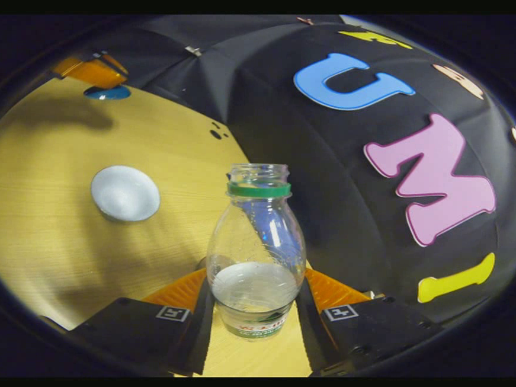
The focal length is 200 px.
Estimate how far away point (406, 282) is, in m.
0.41
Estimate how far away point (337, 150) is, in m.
0.51
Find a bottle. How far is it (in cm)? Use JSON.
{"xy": [257, 248], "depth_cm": 9.7}
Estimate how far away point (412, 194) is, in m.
0.40
